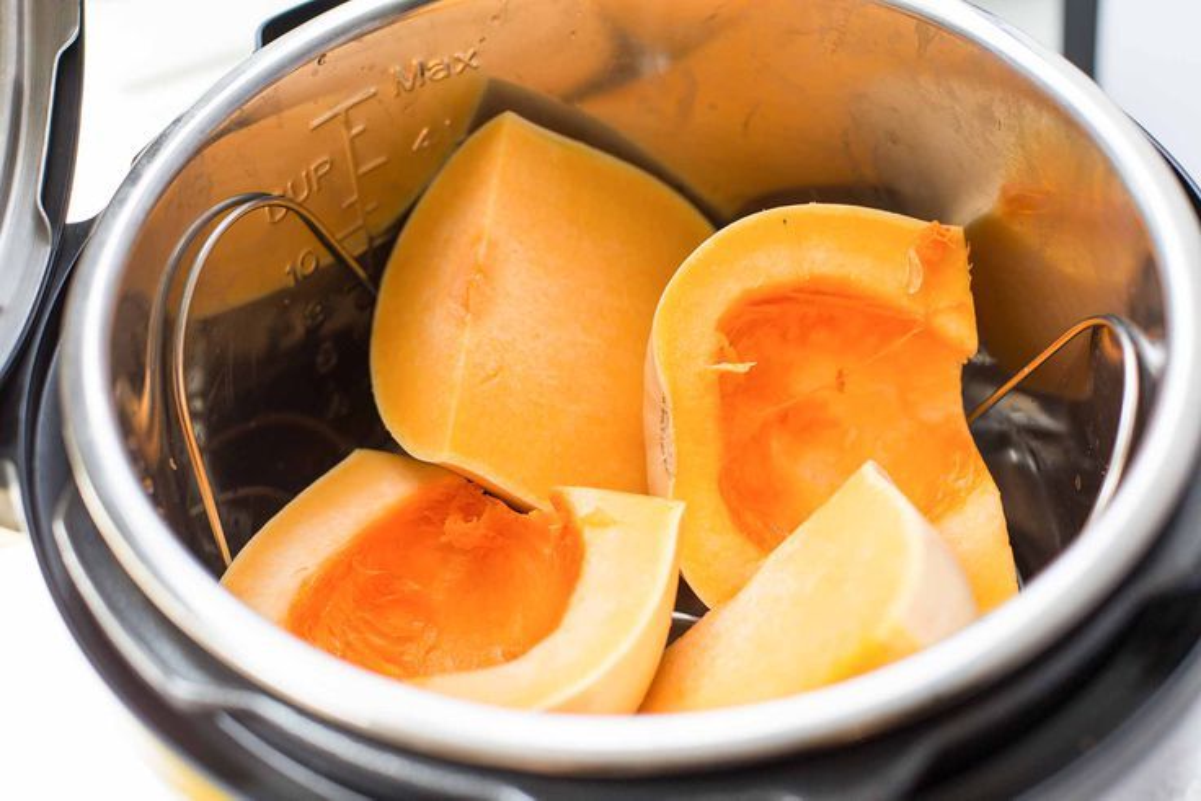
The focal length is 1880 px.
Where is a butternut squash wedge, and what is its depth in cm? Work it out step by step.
Pixel: (470, 584)
Opposite edges: (242, 552), (669, 614)
Size in the image = sqrt((669 - 242)**2 + (614 - 552)**2) = 431 px
True size ~ 9.5 cm
Distance from the camera = focal length * true size / size in the image = 1880 * 9.5 / 431 = 41.4 cm
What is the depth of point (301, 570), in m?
0.41
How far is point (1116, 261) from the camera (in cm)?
39.9
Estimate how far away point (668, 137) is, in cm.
48.1
